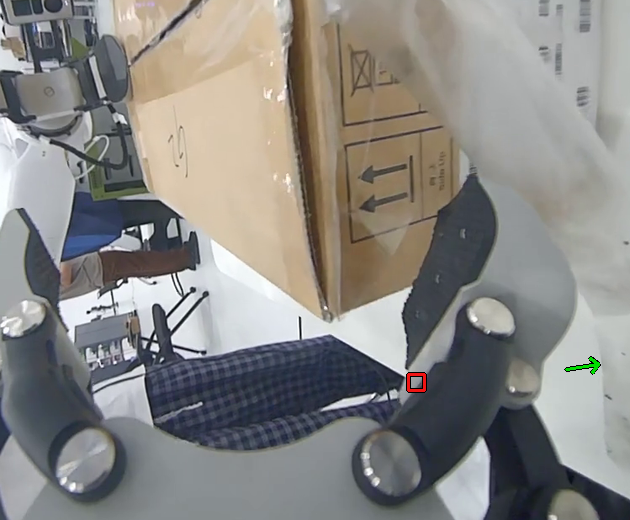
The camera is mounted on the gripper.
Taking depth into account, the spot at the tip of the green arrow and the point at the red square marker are 211mm apart.
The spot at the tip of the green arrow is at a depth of 241mm.
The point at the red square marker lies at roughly 82mm from the camera.
